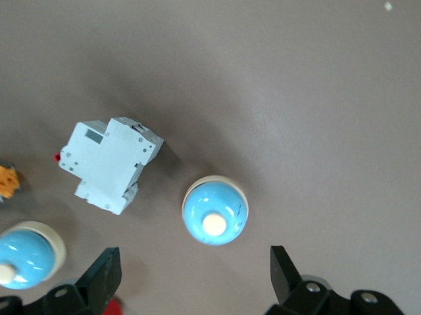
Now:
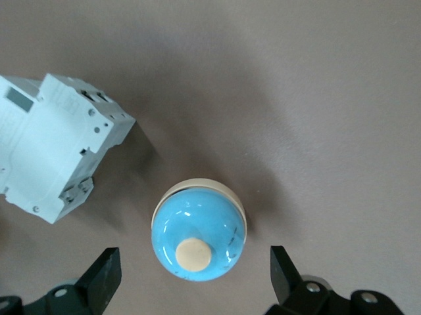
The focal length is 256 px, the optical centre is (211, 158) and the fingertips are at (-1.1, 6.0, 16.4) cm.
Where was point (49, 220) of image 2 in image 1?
[116, 212]
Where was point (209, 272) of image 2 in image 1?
[225, 236]
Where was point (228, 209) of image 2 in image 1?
[233, 193]
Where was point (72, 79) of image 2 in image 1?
[122, 117]
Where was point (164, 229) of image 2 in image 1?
[192, 211]
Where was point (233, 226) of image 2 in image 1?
[238, 204]
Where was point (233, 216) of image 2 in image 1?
[237, 198]
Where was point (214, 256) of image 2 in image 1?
[227, 225]
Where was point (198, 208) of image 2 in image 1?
[213, 195]
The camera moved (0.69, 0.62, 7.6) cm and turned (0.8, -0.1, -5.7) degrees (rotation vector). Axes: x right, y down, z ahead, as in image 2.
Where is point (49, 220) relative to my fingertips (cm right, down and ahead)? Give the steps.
Same point in image 1: (116, 212)
Lens distortion: small
Without the rotation = (116, 212) rotated by (-0.8, 0.1, 5.7) degrees = (111, 206)
Shift in x = 111 - 49 = 62 px
Pixels from centre = 111 - 211 = -100 px
Depth = (focal length · move right - pixels from centre · move ahead) / shift = (256 · 0.69 - (-100) · 7.6) / 62 = (176.64 - (-760)) / 62 = 936.64 / 62 = 15.1 cm
Right of the camera ≈ -9.8 cm
Down from the camera ≈ 3.7 cm
From the fingertips = (right, down, depth) - fingertips = (-9.8, 3.7, 15.1) - (-1.1, 6.0, 16.4) = (-8.7, -2.3, -1.3) cm
Would the fingertips close on that exact spot? no
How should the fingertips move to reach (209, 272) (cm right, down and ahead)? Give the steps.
Same point in image 1: (225, 236)
Lens distortion: small
Without the rotation = (225, 236) rotated by (-0.8, 0.1, 5.7) degrees = (217, 241)
Shift in y = 241 - 272 = -31 px
Pixels from centre = 241 - 158 = 83 px
Depth = (focal length · move down - pixels from centre · move ahead) / shift = (256 · 0.62 - 83 · 7.6) / (-31) = (158.72 - 630.8) / (-31) = -472.08 / (-31) = 15.2 cm
Right of the camera = (x - centre x) · depth / focal length = (209 - 211) · 15.2 / 256 = -0.1 cm
Down from the camera = (y - centre y) · depth / focal length = (272 - 158) · 15.2 / 256 = 6.8 cm
From the fingertips = (right, down, depth) - fingertips = (-0.1, 6.8, 15.2) - (-1.1, 6.0, 16.4) = (1.0, 0.8, -1.2) cm
Would the fingertips close on that exact spot? yes
